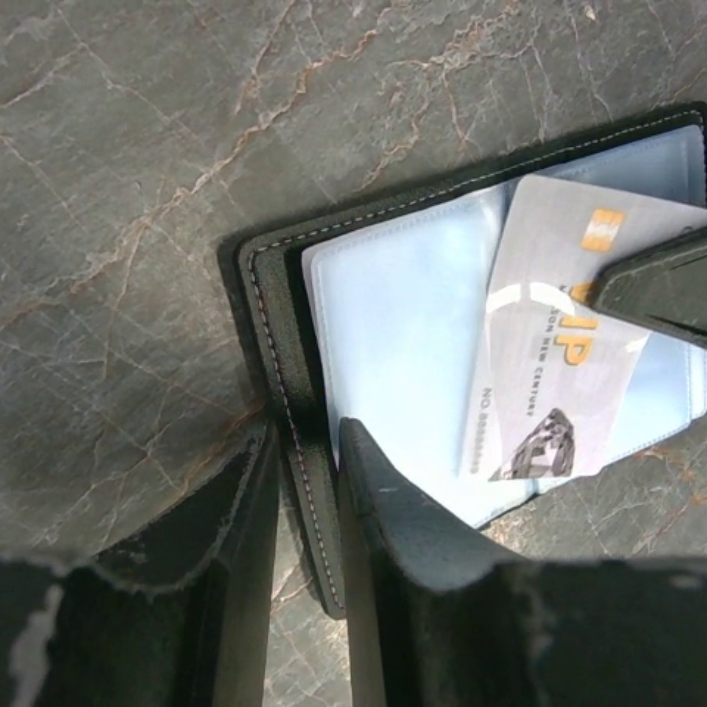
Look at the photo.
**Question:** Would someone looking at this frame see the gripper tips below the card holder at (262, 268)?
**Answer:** Yes

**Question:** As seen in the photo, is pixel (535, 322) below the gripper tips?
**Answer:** No

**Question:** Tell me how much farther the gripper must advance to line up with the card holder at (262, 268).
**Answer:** 2.2 centimetres

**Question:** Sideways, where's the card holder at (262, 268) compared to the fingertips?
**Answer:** Left 0.9 centimetres

